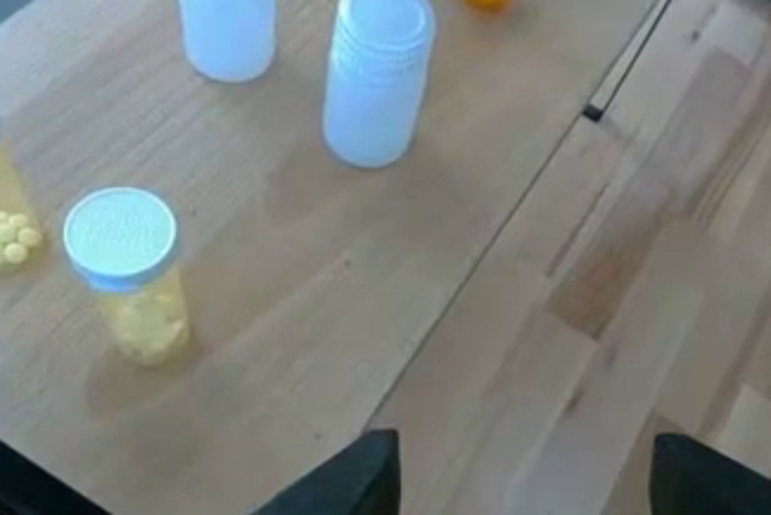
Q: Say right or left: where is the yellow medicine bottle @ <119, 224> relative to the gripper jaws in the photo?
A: left
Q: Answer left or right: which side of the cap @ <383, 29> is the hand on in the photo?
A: right
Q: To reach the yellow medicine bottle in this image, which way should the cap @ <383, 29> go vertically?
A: down
